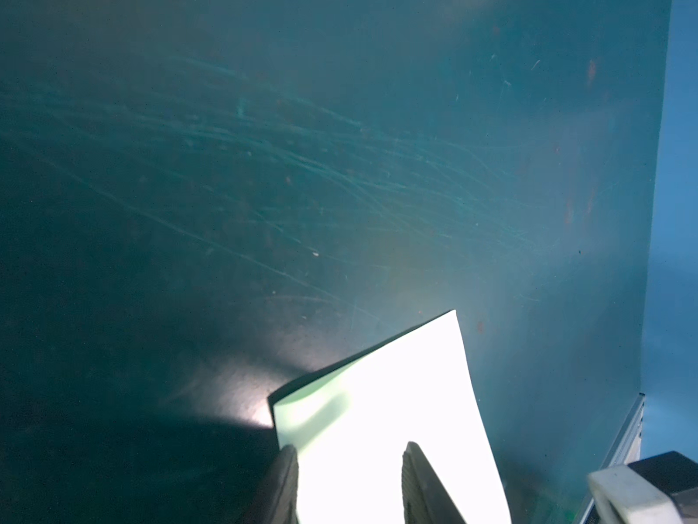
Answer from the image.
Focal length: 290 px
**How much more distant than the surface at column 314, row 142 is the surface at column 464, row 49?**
4.2 cm

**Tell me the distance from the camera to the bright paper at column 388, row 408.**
11.8 cm

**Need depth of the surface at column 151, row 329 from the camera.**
6.9 cm

